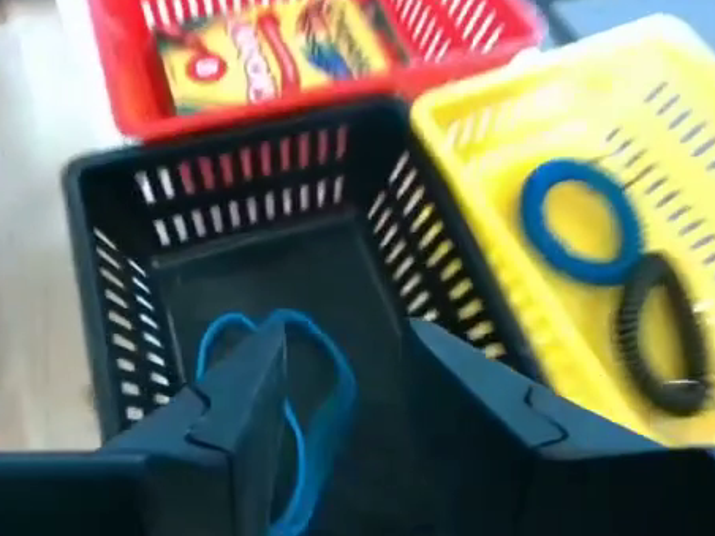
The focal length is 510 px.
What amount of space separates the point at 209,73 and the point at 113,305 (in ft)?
0.41

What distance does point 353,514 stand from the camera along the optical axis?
17.0 centimetres

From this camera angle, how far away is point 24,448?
0.28 metres

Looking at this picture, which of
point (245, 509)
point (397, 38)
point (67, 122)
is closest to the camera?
point (245, 509)

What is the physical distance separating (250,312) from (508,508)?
0.14 metres

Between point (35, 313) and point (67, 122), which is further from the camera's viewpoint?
point (67, 122)

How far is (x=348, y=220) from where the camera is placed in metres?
0.20

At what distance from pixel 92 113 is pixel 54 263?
0.415 feet

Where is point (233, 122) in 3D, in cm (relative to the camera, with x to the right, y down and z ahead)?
(-3.9, -4.6, 15.8)

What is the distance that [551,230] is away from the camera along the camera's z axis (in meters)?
0.21

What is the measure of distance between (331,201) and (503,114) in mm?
70

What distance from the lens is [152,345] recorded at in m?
0.16

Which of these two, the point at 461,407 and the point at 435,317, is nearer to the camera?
the point at 461,407

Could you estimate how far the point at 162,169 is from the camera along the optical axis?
0.517ft

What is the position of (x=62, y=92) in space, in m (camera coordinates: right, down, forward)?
(-0.231, -0.138, 0.379)

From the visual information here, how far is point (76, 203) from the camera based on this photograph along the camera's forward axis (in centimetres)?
14.1

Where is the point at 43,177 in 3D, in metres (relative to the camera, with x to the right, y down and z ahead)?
(-0.226, -0.065, 0.348)

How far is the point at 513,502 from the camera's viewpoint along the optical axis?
0.220 feet

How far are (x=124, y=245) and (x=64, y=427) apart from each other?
18.5 cm

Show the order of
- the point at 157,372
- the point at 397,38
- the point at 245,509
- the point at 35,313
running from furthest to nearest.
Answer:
the point at 35,313 → the point at 397,38 → the point at 157,372 → the point at 245,509

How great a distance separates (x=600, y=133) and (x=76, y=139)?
1.125 feet

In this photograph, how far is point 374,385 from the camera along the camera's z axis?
0.614 feet

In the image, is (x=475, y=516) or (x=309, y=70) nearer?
(x=475, y=516)
